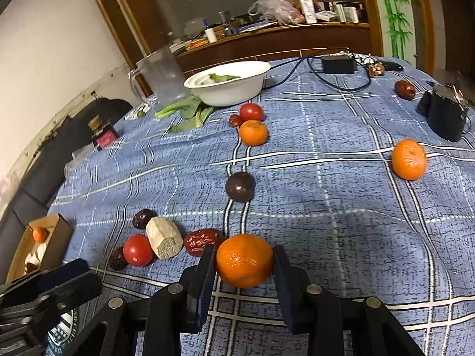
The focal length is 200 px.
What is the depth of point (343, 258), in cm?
11.9
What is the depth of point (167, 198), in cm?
21.2
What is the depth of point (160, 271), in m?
0.158
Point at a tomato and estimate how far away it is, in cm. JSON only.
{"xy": [250, 112], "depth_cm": 24.7}
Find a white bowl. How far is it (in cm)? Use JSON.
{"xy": [229, 82], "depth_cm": 25.8}
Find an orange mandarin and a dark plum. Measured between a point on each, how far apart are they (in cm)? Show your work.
Orange mandarin: pixel (244, 260), depth ≈ 10.1 cm
Dark plum: pixel (240, 185), depth ≈ 17.2 cm
Difference across the image ≈ 4.2 cm
Depth difference = 17.2 - 10.1 = 7.1 cm
Total distance = √(difference across the image² + depth difference²) = √(4.2² + 7.1²) = 8.2 cm
